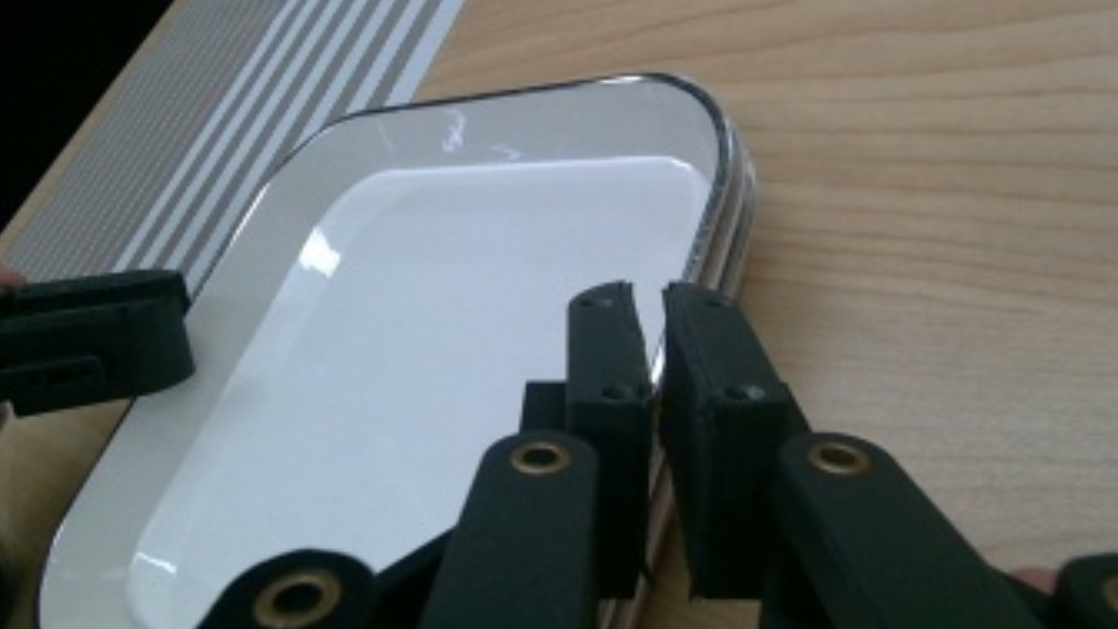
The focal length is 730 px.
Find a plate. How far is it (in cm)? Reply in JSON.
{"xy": [450, 211], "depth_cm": 19.9}
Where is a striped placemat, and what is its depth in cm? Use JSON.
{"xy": [297, 44], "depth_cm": 33.8}
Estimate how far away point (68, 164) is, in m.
0.432
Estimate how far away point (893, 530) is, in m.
0.060
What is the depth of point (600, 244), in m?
0.166
